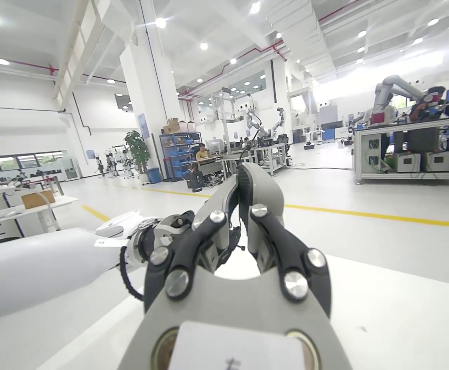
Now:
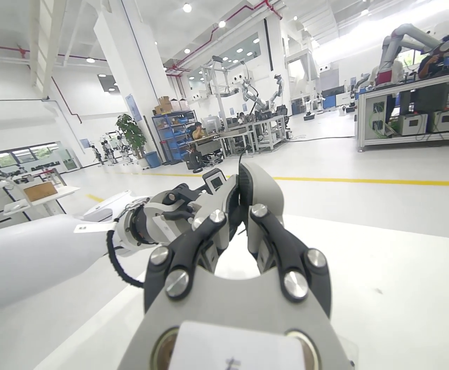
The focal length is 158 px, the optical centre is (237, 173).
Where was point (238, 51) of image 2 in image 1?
[245, 84]
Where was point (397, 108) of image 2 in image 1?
[392, 145]
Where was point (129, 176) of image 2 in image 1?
[127, 190]
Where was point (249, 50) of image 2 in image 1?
[256, 84]
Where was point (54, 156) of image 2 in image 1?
[57, 164]
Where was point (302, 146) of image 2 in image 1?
[301, 174]
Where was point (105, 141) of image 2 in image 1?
[110, 153]
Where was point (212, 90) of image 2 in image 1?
[219, 116]
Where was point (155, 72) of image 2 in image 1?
[168, 96]
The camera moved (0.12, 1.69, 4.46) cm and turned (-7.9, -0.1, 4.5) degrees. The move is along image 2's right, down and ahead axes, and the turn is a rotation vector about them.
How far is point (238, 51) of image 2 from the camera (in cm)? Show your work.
In image 1: (245, 84)
Lens distortion: small
With the camera's turn undone = (245, 84) rotated by (7.9, 0.1, -4.5) degrees = (237, 52)
Parallax in x = 237 - 238 = -1 px, too small to triangulate
Depth: about 605.4 cm
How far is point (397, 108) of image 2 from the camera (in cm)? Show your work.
In image 1: (392, 145)
Lens distortion: small
With the camera's turn undone = (392, 145) rotated by (7.9, 0.1, -4.5) degrees = (395, 109)
Parallax in x = 395 - 397 = -2 px, too small to triangulate
Depth: about 247.9 cm
